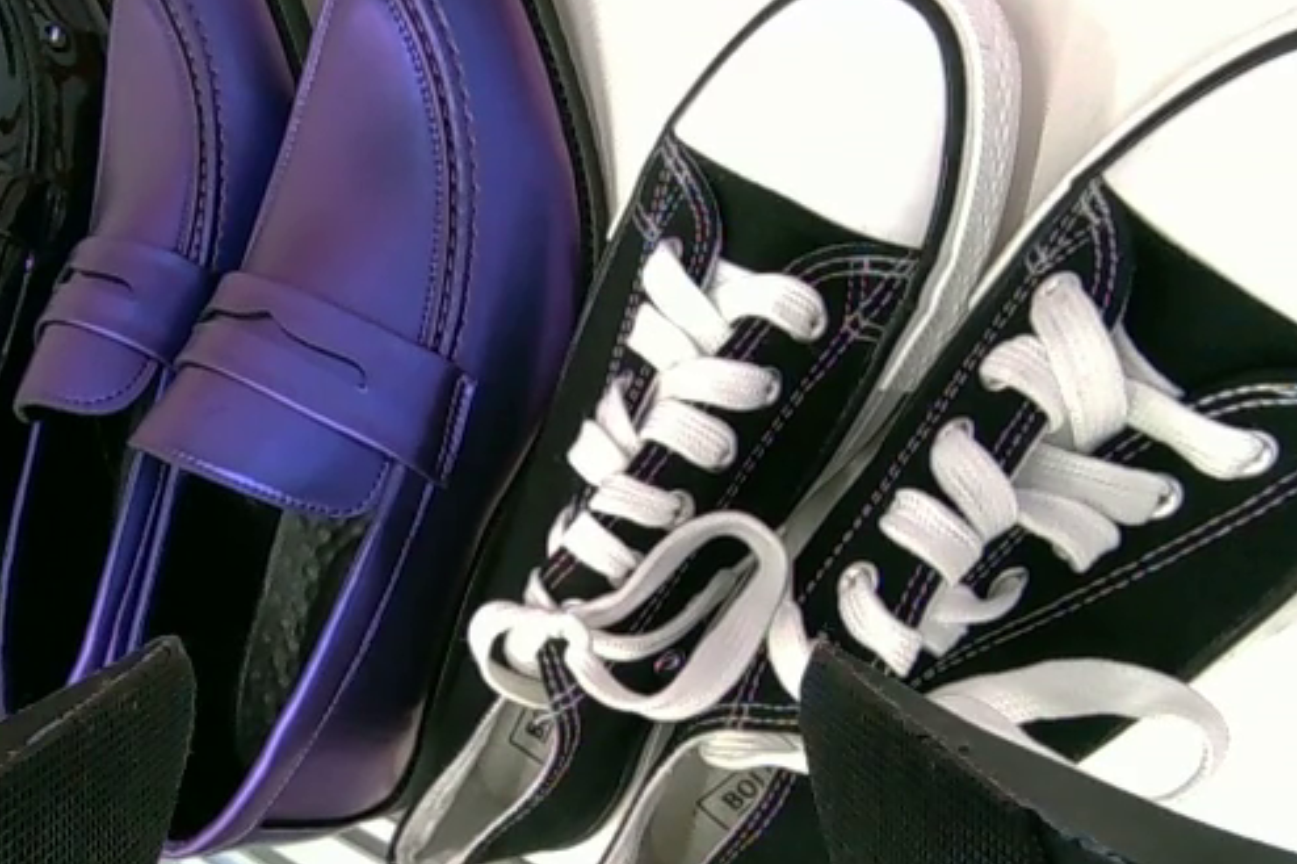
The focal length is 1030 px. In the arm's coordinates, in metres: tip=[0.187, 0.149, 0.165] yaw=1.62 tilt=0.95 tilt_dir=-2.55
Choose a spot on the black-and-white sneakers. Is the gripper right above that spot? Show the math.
Black-and-white sneakers: pixel (718, 487)
Spot straight below the gripper: (740, 585)
Error right in the image ≈ -0.009 m
Error up in the image ≈ 0.020 m
Image right, in the arm's axes = (cos(yaw), sin(yaw)) = (cos(1.62), sin(1.62)) = (-0.049, 0.999)
Image up, in the arm's axes = (-sin(yaw), cos(yaw)) = (-0.999, -0.049)
Move = error right · image right + error up · image up = -0.009 · (-0.049, 0.999) + 0.020 · (-0.999, -0.049) = (-0.020, -0.010) m
New position = tip + move = (0.187, 0.149) + (-0.020, -0.010) = (0.167, 0.139) m
Length of the move = √((-0.020)² + (-0.010)²) = 0.022 m
Lined up (within 0.02 m)? 0.022 ≥ 0.02, so no
